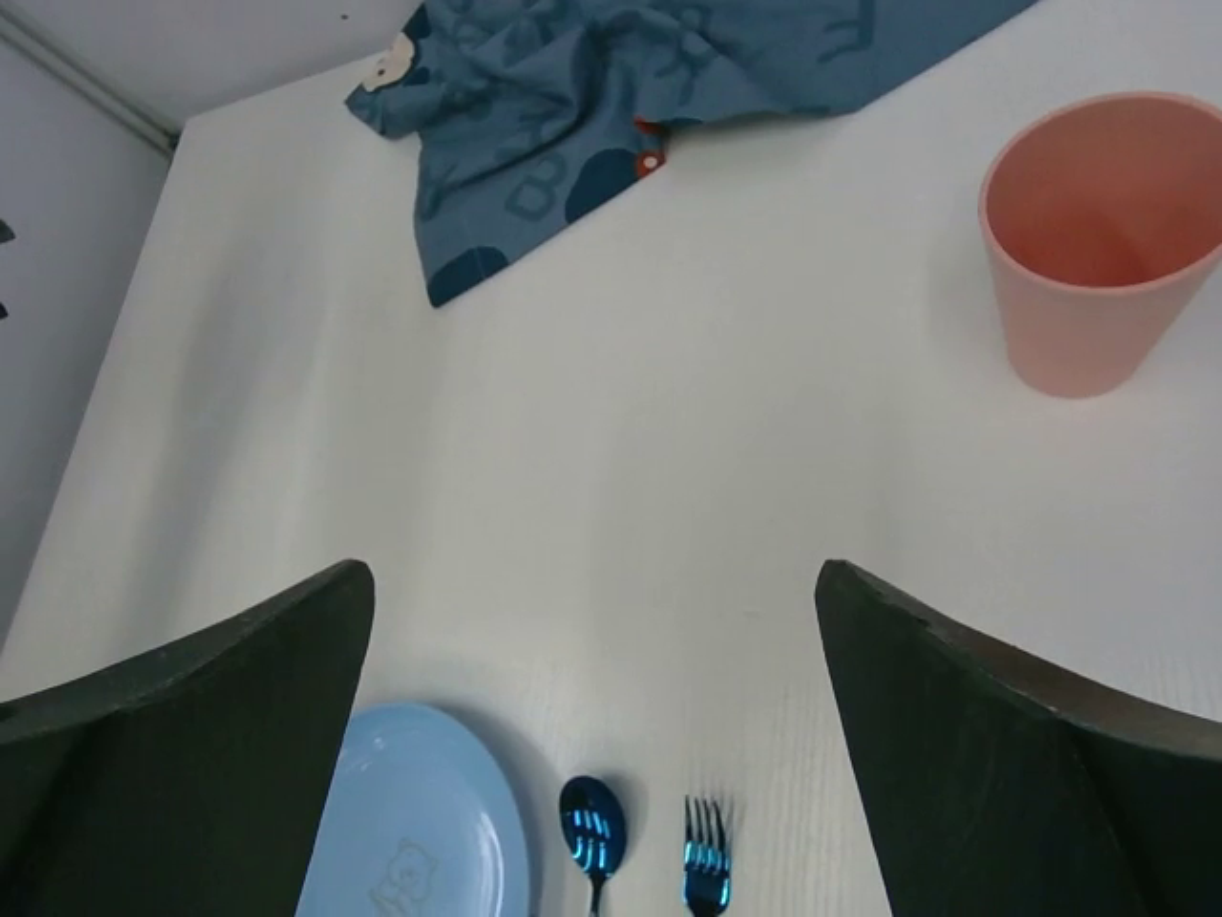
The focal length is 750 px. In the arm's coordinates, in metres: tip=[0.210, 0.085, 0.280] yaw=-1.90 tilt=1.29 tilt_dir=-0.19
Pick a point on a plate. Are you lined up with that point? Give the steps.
Plate: at (422, 839)
Where the gripper would land, going straight down: (826, 687)
Offset right in the image: about -0.244 m
Offset up in the image: about -0.079 m
Image right, in the arm's axes = (cos(yaw), sin(yaw)) = (cos(-1.90), sin(-1.90)) = (-0.323, -0.946)
Image up, in the arm's axes = (-sin(yaw), cos(yaw)) = (0.946, -0.323)
Move = offset right * image right + offset up * image up = -0.244 * (-0.323, -0.946) + (-0.079) * (0.946, -0.323) = (0.004, 0.256) m
New position = tip + move = (0.210, 0.085) + (0.004, 0.256) = (0.214, 0.341) m
Distance to move = sqrt(0.004^2 + 0.256^2) = 0.256 m
Lined up (within 0.02 m)? 0.256 >= 0.02, so no
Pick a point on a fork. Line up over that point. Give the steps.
Fork: at (707, 841)
Where the gripper would land, going straight down: (826, 687)
Offset right in the image: about -0.067 m
Offset up in the image: about -0.073 m
Image right, in the arm's axes = (cos(yaw), sin(yaw)) = (cos(-1.90), sin(-1.90)) = (-0.323, -0.946)
Image up, in the arm's axes = (-sin(yaw), cos(yaw)) = (0.946, -0.323)
Move = offset right * image right + offset up * image up = -0.067 * (-0.323, -0.946) + (-0.073) * (0.946, -0.323) = (-0.047, 0.087) m
New position = tip + move = (0.210, 0.085) + (-0.047, 0.087) = (0.163, 0.172) m
Distance to move = sqrt((-0.047)^2 + 0.087^2) = 0.099 m
Lined up already (within 0.02 m)? 0.099 >= 0.02, so no
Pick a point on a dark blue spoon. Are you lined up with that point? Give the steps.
Dark blue spoon: at (592, 812)
Where the gripper would land, going straight down: (826, 687)
Offset right in the image: about -0.121 m
Offset up in the image: about -0.059 m
Image right, in the arm's axes = (cos(yaw), sin(yaw)) = (cos(-1.90), sin(-1.90)) = (-0.323, -0.946)
Image up, in the arm's axes = (-sin(yaw), cos(yaw)) = (0.946, -0.323)
Move = offset right * image right + offset up * image up = -0.121 * (-0.323, -0.946) + (-0.059) * (0.946, -0.323) = (-0.017, 0.134) m
New position = tip + move = (0.210, 0.085) + (-0.017, 0.134) = (0.193, 0.219) m
Distance to move = sqrt((-0.017)^2 + 0.134^2) = 0.135 m
Lined up (within 0.02 m)? 0.135 >= 0.02, so no
